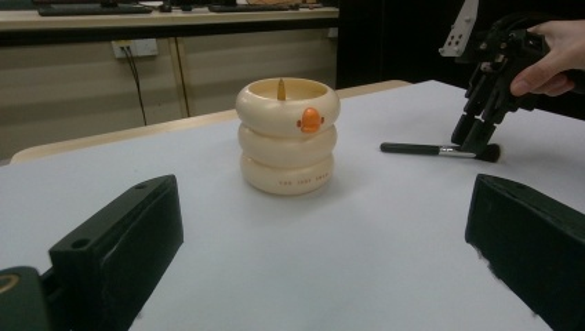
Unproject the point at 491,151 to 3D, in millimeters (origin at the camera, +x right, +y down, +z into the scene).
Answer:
(248, -18, 371)

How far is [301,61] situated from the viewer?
70.27 inches

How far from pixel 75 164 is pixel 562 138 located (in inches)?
25.99

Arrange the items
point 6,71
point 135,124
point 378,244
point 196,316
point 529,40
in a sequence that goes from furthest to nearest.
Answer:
point 135,124, point 6,71, point 529,40, point 378,244, point 196,316

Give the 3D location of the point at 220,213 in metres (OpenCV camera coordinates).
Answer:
(-0.069, 0.045, 0.283)

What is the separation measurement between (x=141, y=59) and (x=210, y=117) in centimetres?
98.1

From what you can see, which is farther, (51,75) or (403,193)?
(51,75)

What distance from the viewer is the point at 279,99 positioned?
0.264 metres

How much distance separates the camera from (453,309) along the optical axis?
0.659 ft

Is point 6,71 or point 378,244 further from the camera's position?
point 6,71

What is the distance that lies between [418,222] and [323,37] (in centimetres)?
173.9

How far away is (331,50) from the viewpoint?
74.41 inches

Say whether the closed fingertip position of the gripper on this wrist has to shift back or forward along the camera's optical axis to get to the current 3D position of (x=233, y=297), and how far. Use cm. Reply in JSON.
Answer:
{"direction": "forward", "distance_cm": 9.3}

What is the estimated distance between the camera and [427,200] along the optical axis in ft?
1.004

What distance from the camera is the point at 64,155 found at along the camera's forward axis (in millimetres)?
371

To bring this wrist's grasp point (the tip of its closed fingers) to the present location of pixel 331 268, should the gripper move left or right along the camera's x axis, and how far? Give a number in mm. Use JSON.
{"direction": "right", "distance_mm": 20}

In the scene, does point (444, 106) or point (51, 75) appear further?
point (51, 75)

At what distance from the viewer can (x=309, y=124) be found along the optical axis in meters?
0.259

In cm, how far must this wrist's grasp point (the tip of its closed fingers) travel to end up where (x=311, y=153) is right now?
16.9

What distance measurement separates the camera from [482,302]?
0.674 ft

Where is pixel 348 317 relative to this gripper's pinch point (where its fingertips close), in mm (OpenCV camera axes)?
(26, 92, 81)

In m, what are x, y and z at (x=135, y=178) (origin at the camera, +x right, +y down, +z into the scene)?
(-0.175, 0.015, 0.331)

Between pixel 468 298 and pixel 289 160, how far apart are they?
0.175 m

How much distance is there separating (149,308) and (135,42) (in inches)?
52.36

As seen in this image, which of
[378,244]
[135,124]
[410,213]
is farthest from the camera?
[135,124]

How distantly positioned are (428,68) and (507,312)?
1.281m

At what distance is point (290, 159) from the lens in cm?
27.8
